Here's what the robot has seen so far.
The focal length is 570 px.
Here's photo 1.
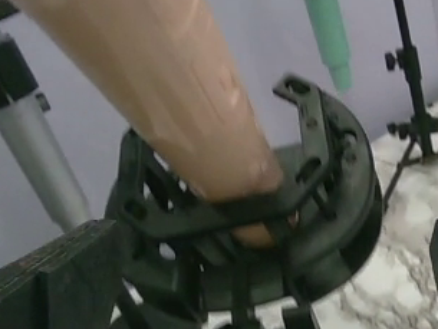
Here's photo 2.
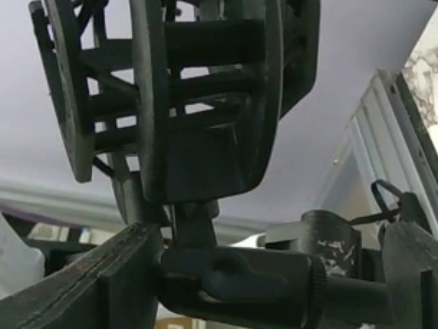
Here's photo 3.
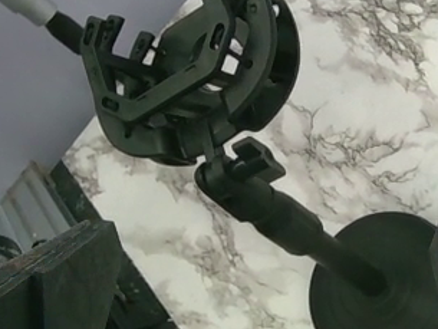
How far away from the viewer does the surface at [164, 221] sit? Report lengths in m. 0.548
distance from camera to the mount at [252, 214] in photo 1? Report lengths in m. 0.185
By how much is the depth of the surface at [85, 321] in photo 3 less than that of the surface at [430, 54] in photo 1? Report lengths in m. 0.699
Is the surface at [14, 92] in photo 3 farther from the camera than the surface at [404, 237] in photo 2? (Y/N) Y.
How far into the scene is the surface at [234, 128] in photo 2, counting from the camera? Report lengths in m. 0.137
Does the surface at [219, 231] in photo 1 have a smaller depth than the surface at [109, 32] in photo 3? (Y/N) Y.
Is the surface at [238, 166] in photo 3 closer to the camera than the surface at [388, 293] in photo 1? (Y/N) Y.
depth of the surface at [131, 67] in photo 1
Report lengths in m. 0.126
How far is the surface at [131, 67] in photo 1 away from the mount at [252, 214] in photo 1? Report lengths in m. 0.076
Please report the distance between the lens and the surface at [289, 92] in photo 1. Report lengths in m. 0.211
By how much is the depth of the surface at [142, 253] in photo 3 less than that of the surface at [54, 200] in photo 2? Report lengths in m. 0.238
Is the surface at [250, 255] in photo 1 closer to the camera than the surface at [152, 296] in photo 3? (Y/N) Y.
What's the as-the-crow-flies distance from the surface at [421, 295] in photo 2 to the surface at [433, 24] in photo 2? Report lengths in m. 0.520
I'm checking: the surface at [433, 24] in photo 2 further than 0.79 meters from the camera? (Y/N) N.
